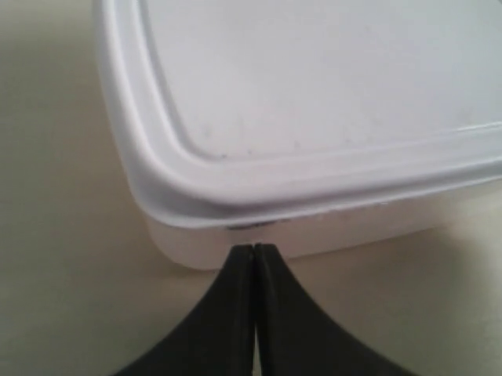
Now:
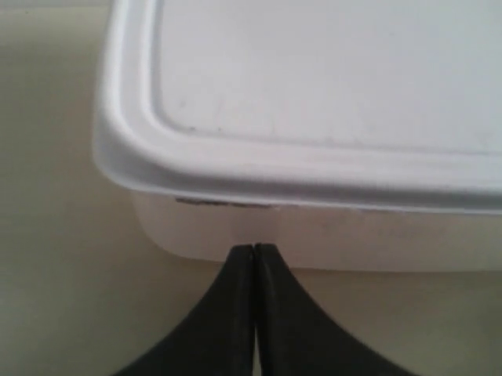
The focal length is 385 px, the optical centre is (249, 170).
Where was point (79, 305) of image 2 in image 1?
[60, 216]
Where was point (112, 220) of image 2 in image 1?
[91, 151]
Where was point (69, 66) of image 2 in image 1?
[54, 18]
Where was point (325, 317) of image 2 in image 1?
on the gripper
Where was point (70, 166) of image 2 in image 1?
[53, 105]
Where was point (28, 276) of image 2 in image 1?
[16, 192]
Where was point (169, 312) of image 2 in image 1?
[139, 226]
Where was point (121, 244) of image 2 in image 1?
[98, 171]
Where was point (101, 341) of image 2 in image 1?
[79, 245]
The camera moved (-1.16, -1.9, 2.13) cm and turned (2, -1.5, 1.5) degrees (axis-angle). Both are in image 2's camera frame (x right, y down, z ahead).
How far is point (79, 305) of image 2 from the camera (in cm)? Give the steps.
Match in image 1: (60, 216)
Lens distortion: small
Corrected for the turn = (60, 216) rotated by (-2, 1.5, -1.5) degrees = (73, 234)
Parallax in y = 234 - 305 = -71 px
Pixels from centre = 234 - 170 = 64 px
Depth = (focal length * move down - pixels from centre * move ahead) / parallax = (385 * (-1.9) - 64 * 2.13) / (-71) = (-731.5 - 136.32) / (-71) = -867.82 / (-71) = 12.2 cm
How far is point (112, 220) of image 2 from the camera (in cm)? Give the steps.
Match in image 1: (91, 151)
Lens distortion: small
Corrected for the turn = (91, 151) rotated by (-2, 1.5, -1.5) degrees = (103, 169)
Parallax in y = 169 - 220 = -51 px
Pixels from centre = 169 - 170 = -1 px
Depth = (focal length * move down - pixels from centre * move ahead) / parallax = (385 * (-1.9) - (-1) * 2.13) / (-51) = (-731.5 - (-2.13)) / (-51) = -729.37 / (-51) = 14.3 cm
